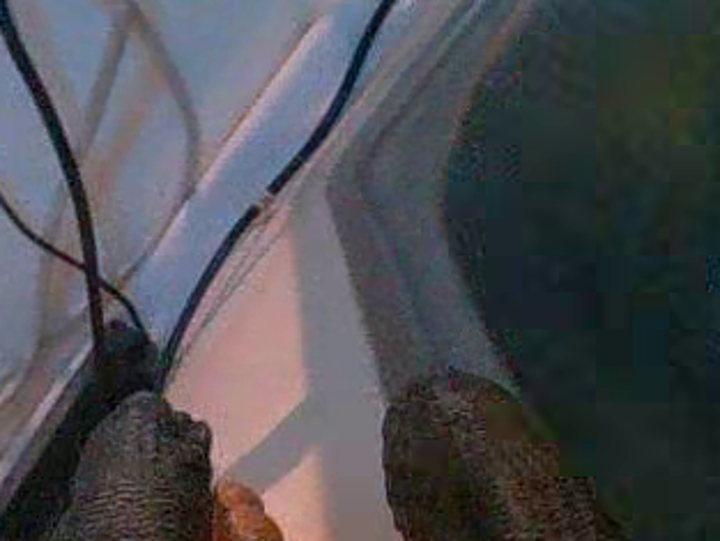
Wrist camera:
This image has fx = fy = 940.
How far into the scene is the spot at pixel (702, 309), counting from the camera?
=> ~13.8 inches
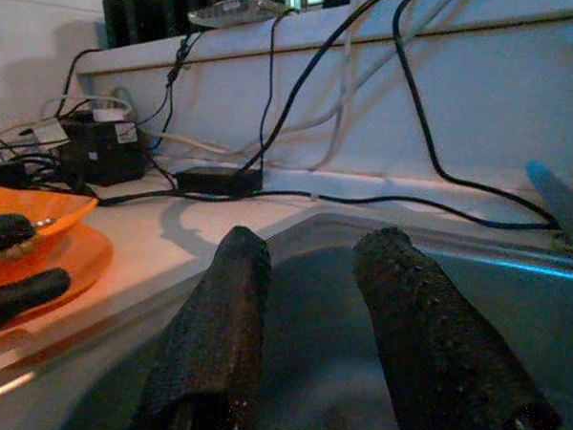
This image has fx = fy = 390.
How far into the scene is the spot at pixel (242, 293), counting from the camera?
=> ~2.8 inches
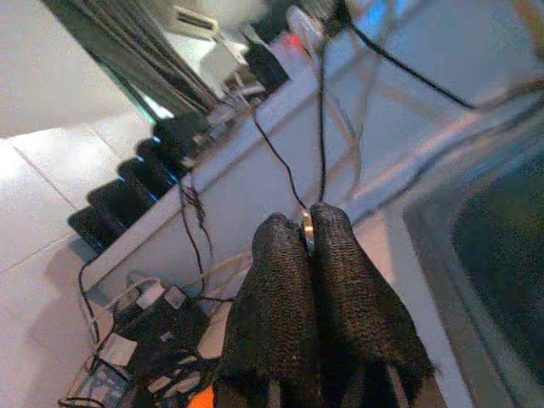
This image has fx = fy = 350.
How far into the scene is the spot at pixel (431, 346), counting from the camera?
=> ~10.1 inches
